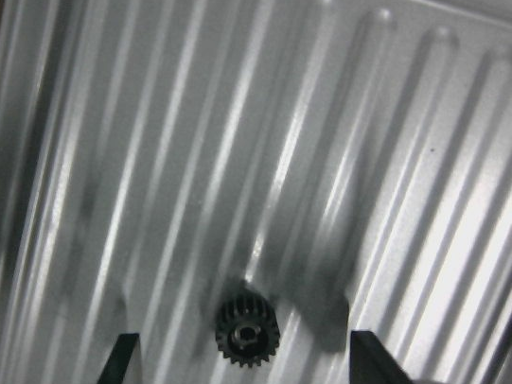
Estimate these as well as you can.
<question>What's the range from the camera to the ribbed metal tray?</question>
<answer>0.14 m</answer>
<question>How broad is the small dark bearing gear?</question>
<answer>0.02 m</answer>
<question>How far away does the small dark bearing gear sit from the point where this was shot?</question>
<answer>0.15 m</answer>
